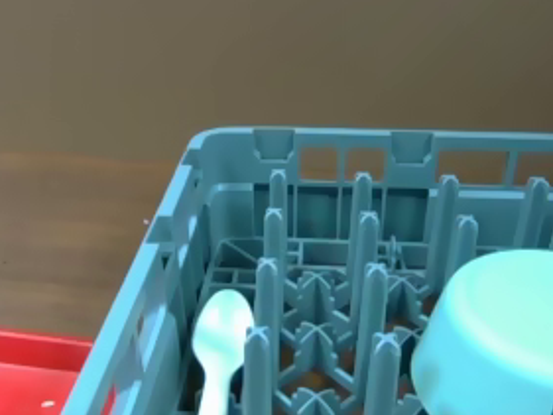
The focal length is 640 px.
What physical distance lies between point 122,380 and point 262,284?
0.427 ft

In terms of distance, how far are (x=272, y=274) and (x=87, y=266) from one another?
18.2 cm

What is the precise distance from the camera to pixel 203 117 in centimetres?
63.3

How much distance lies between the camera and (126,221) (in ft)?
1.77

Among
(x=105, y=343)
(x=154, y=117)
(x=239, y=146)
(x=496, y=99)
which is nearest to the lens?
(x=105, y=343)

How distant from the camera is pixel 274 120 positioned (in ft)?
2.06

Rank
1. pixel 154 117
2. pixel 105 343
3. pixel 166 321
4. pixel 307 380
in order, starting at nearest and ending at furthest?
pixel 105 343, pixel 166 321, pixel 307 380, pixel 154 117

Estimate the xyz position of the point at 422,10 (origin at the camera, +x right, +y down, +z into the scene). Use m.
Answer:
(0.128, -0.174, 0.564)

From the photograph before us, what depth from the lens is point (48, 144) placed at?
667 millimetres

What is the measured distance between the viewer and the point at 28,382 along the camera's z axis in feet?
1.18

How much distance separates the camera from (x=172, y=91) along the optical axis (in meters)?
0.62

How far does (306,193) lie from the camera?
17.88 inches

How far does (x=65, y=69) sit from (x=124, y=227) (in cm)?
19.9

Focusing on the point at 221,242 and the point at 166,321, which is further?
the point at 221,242

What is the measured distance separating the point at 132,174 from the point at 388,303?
0.32m

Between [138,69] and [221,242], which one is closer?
[221,242]

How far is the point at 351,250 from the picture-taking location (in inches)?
16.93

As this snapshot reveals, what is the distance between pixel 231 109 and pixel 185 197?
0.889ft

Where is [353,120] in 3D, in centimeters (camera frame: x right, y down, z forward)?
(7.3, -8.4, 61.8)

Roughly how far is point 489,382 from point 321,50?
39.6cm

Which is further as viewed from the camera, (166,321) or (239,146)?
(239,146)

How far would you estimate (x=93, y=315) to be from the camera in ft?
1.39

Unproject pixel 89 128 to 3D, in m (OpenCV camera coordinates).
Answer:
(-0.195, -0.082, 0.653)
